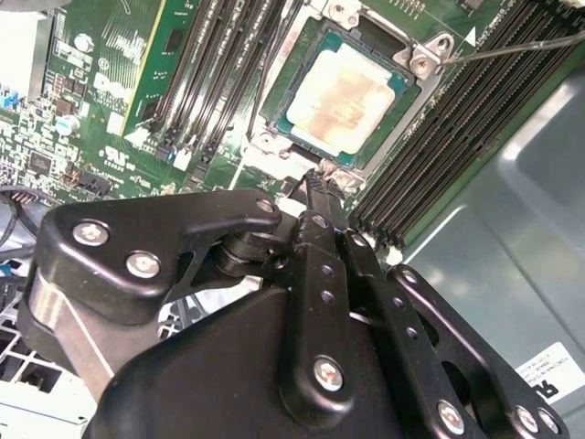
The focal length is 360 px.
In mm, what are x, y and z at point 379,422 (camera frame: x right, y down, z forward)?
(17, 38, 67)

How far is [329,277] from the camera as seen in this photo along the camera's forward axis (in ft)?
0.295

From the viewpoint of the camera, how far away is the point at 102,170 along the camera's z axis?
0.687 feet

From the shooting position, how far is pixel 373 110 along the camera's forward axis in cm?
17.9

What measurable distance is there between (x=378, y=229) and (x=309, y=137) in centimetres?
7.2

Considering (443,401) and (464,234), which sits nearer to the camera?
(443,401)

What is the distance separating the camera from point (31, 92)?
0.178 meters

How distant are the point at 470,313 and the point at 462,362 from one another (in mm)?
84

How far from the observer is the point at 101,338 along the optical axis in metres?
0.062

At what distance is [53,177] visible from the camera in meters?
0.213

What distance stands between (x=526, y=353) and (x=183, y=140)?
18.2 centimetres

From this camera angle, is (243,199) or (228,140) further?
(228,140)

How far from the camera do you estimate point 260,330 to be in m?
0.072

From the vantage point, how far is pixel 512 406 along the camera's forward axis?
82mm

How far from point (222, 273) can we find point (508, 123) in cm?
16.9

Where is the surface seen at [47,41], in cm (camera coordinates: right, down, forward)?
(-11.5, -8.3, 16.9)

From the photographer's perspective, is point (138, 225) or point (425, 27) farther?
point (425, 27)

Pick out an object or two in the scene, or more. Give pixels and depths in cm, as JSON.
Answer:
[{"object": "cpu", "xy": [340, 96], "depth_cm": 17.5}]
